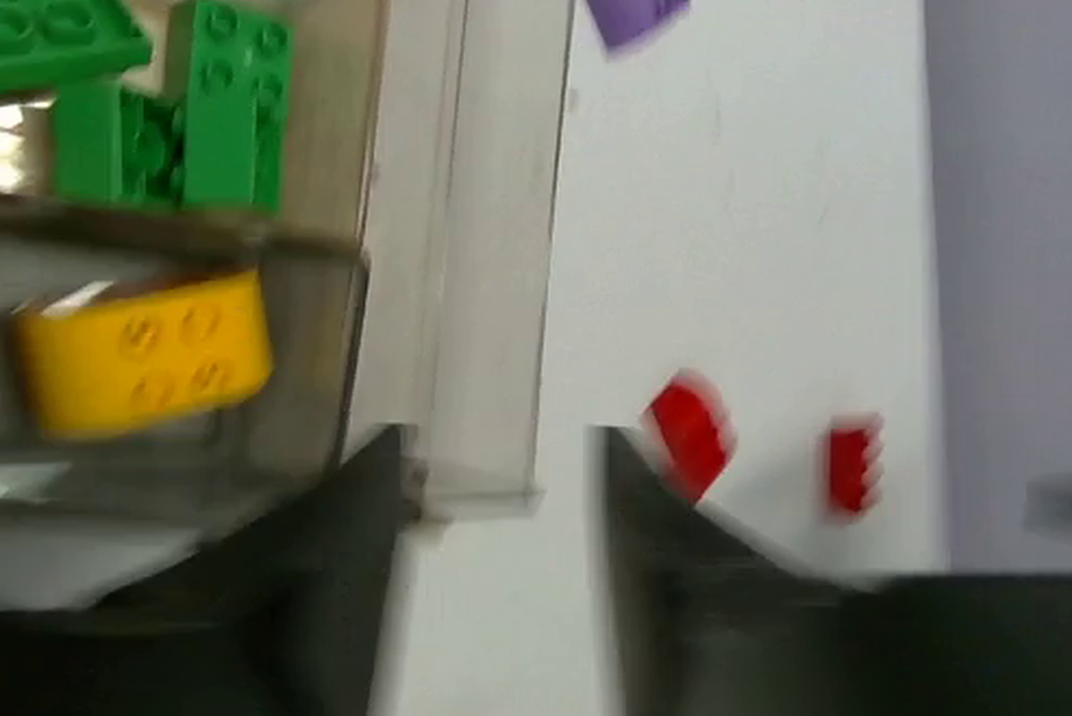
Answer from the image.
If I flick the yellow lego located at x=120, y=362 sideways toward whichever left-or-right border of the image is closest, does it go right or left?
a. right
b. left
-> b. left
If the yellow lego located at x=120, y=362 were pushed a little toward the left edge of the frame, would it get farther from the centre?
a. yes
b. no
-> a. yes
